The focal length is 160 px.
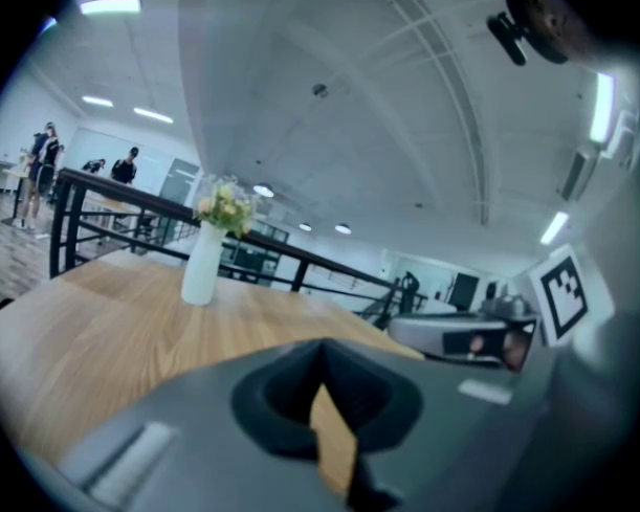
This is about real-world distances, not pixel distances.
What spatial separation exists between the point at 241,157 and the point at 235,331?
5.242m

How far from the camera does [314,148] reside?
329.8 centimetres

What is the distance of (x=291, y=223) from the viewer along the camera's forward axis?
6.845 m

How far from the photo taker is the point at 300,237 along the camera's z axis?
697.0 cm

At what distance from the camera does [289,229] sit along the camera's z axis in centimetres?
696.5

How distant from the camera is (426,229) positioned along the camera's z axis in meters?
4.461

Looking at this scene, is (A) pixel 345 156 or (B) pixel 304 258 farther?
(A) pixel 345 156

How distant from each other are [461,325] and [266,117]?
4117 millimetres

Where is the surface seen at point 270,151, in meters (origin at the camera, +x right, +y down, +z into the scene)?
(-1.285, -2.755, 3.616)

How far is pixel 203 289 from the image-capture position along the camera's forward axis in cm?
38.4

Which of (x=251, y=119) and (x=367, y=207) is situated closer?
(x=251, y=119)

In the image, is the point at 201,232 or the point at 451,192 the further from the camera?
the point at 451,192

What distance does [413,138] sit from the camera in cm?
228.3

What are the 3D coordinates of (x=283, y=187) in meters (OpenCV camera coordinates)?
(-1.282, -2.396, 5.224)

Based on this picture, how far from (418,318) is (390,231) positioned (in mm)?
5790

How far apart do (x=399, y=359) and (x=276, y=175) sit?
212.97 inches

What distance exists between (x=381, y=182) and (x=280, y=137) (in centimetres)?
270.4

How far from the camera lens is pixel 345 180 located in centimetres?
406.6

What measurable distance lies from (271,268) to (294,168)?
3857 millimetres

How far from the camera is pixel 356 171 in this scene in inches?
142.34

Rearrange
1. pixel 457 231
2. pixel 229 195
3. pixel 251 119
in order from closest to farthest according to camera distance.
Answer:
pixel 229 195, pixel 251 119, pixel 457 231

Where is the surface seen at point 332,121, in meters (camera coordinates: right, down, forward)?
(0.241, -2.598, 2.523)

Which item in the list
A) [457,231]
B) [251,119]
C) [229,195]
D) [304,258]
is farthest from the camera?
[457,231]
